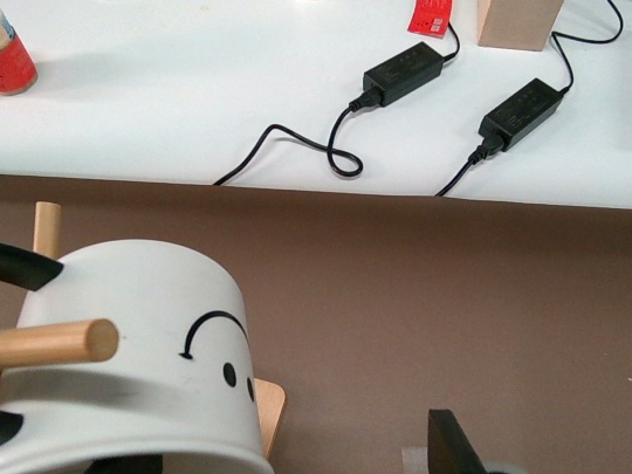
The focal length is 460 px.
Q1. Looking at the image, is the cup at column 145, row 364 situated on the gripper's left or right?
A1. Left

